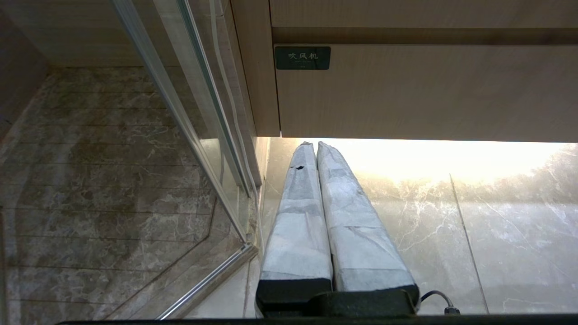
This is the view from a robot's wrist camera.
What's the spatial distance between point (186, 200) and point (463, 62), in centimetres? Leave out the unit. 70.3
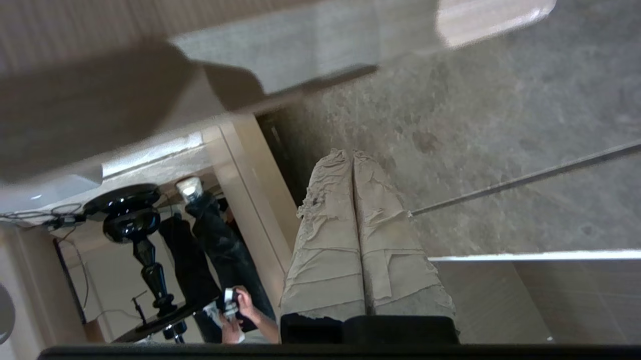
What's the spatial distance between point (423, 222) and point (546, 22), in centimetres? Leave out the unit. 25.4
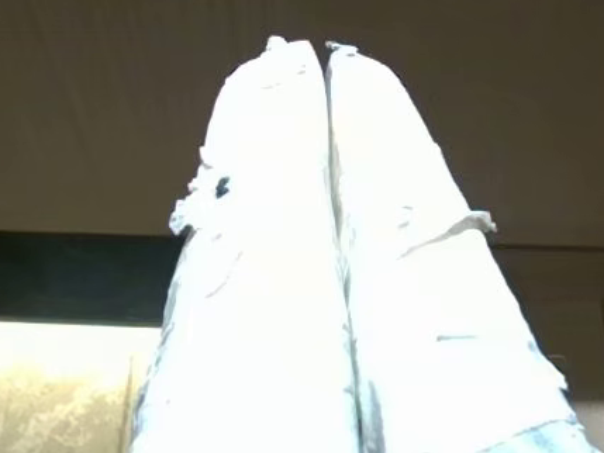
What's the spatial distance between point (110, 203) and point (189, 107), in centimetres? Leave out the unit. 13.6
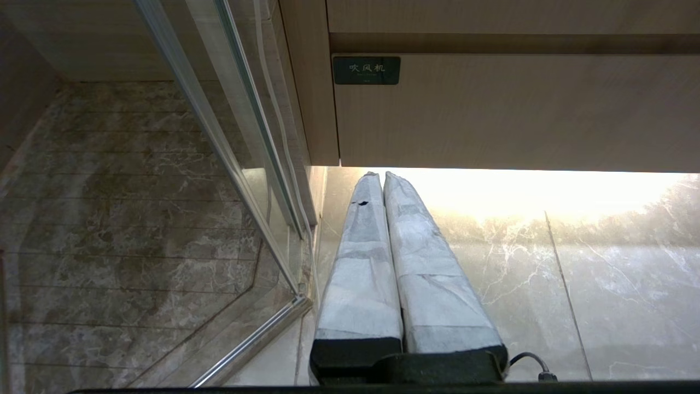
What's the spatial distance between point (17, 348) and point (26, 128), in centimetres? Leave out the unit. 59.3
